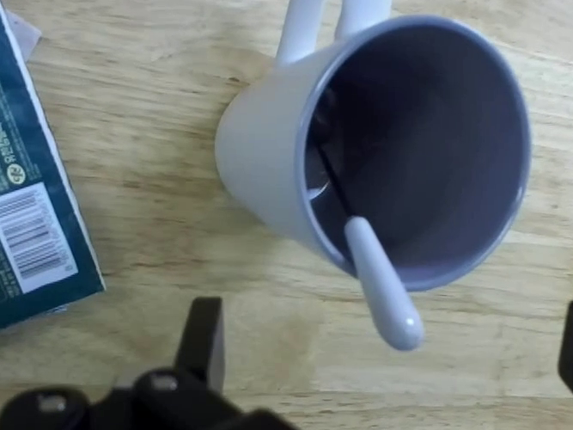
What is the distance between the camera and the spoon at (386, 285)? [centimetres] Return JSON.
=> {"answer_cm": 17}
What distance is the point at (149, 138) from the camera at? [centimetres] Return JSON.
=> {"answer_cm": 29}
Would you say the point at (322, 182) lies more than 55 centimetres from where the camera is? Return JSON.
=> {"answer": false}
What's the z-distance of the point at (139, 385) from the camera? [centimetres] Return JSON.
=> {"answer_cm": 11}
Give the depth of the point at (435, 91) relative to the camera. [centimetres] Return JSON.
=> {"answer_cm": 24}
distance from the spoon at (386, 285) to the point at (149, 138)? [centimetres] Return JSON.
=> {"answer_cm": 16}
